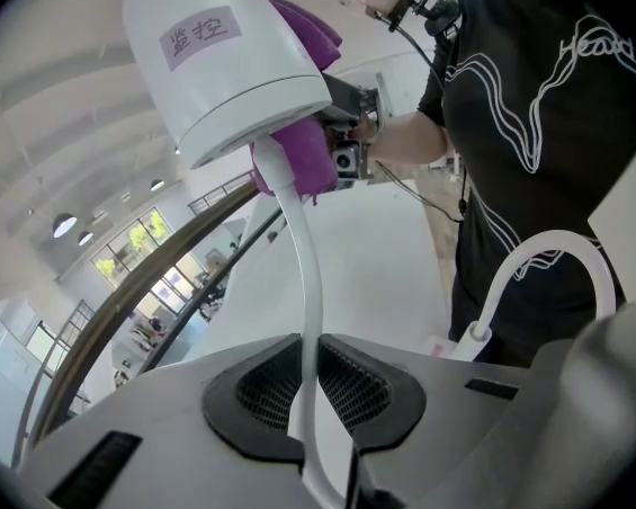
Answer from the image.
### Need to know how much deeper the spot at pixel column 396, row 213 is than the spot at pixel column 383, row 303. Use a full sentence.
The additional distance from the camera to the spot at pixel column 396, row 213, beyond the spot at pixel column 383, row 303, is 28.1 cm.

### Estimate how far from the lens the spot at pixel column 348, row 323 is. Use a full sentence.
The camera depth at the spot at pixel column 348, row 323 is 43.2 cm.

### camera to the spot at pixel column 357, row 373 distance pls
Use a full sentence.
The camera is separated from the spot at pixel column 357, row 373 by 7.1 cm.

### Distance of the spot at pixel column 244, row 116 from the lens? Use a full sentence.
The distance between the lens and the spot at pixel column 244, row 116 is 7.4 cm.

### Give me the range from the camera to the spot at pixel column 293, row 350. Use a full sentence.
Judging by eye, the spot at pixel column 293, row 350 is 9.4 cm from the camera.

### Estimate the true distance between the spot at pixel column 315, row 336 and the spot at pixel column 396, row 213. Use a full sentence.
distance from the spot at pixel column 315, row 336 to the spot at pixel column 396, row 213 is roughly 75.1 cm

### Is the spot at pixel column 315, row 336 in excess of 25 cm from the lens?
No.

### What's the 3D distance the spot at pixel column 357, row 373 to the spot at pixel column 293, row 350? Use a full sentence.
Measured in 3D, the distance from the spot at pixel column 357, row 373 to the spot at pixel column 293, row 350 is 4.1 cm.

